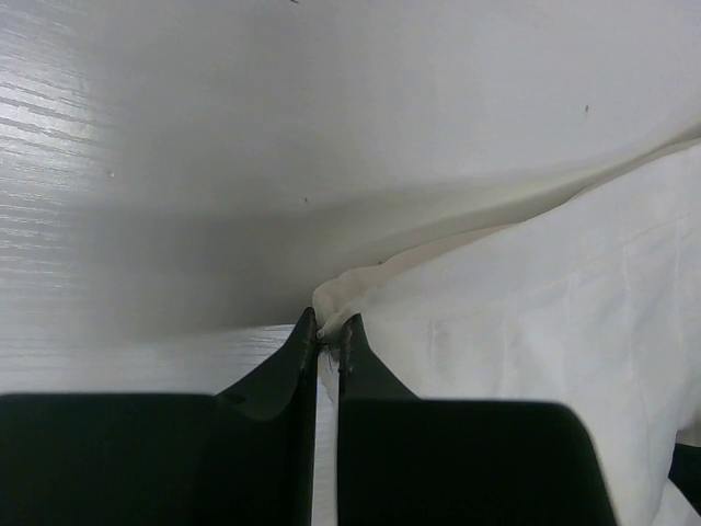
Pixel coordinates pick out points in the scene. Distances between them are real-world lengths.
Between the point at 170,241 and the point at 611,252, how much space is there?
7.86 inches

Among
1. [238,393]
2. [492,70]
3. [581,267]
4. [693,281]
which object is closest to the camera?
[238,393]

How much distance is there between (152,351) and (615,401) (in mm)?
270

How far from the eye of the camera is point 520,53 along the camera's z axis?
0.149 meters

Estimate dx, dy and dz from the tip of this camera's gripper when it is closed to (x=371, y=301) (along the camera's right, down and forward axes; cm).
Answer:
(1.4, -0.4, 0.5)

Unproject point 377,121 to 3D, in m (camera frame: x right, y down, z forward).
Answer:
(0.009, -0.046, 0.136)

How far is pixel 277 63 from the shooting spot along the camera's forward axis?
11.7 centimetres

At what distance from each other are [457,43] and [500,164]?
0.047 m

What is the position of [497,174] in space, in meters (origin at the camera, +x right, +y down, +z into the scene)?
(0.057, -0.035, 0.163)

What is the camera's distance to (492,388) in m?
0.200

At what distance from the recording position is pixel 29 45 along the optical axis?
95 millimetres

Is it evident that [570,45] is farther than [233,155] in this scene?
Yes

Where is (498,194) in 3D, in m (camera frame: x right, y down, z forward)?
(0.058, -0.028, 0.167)

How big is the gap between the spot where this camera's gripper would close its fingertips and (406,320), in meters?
0.034

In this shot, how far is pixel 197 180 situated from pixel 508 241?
121mm

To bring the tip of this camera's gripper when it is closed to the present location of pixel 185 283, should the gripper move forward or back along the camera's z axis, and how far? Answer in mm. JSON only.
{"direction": "back", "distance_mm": 21}

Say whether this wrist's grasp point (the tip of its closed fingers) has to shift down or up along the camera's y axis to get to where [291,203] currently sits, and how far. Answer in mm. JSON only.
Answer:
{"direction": "up", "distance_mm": 36}

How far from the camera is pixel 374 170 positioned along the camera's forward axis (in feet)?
0.463

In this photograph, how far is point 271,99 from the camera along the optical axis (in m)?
0.120

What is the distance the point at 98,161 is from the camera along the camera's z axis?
108 mm

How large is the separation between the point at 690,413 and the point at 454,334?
0.267 metres

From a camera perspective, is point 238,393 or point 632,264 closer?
point 238,393

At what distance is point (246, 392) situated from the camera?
77 millimetres

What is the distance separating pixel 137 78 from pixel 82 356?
0.079 m

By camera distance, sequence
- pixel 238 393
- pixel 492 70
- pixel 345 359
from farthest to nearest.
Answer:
pixel 492 70, pixel 345 359, pixel 238 393

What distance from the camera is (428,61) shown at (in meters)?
0.136

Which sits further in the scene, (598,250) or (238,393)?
(598,250)
